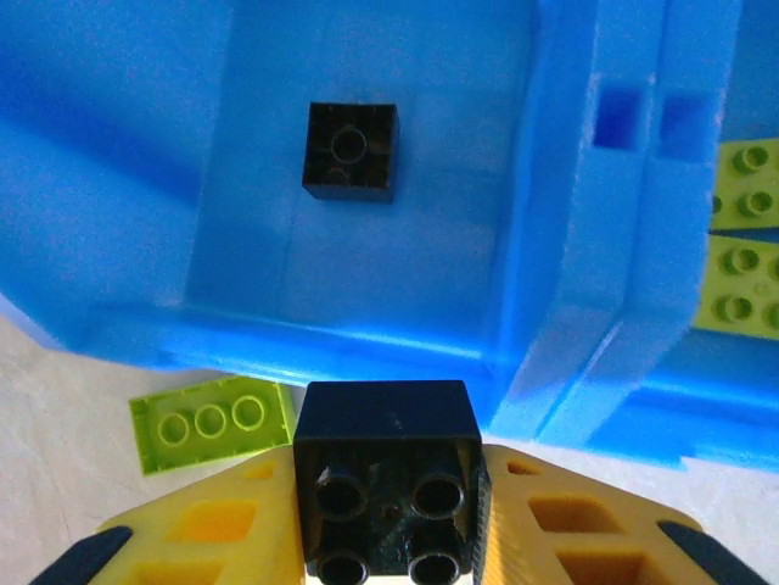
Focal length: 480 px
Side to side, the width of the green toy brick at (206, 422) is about 3.1 centimetres.
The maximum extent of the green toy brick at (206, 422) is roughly 6.6 centimetres.
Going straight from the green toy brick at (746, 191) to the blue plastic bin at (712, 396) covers 7.4 centimetres.
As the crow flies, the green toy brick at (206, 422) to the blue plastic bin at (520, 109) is 17.7 centimetres.
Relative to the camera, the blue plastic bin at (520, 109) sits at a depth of 19.0 centimetres.
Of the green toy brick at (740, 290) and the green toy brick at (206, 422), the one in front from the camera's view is the green toy brick at (740, 290).
